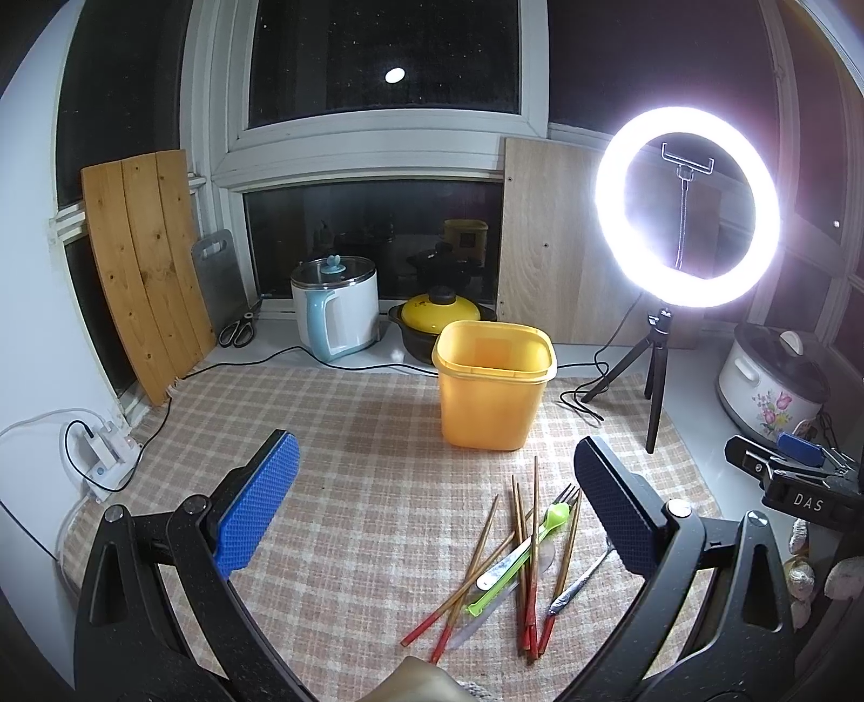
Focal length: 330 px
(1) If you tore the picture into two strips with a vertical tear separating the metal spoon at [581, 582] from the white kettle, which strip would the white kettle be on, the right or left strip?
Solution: Left.
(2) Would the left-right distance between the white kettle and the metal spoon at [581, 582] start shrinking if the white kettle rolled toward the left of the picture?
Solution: No.
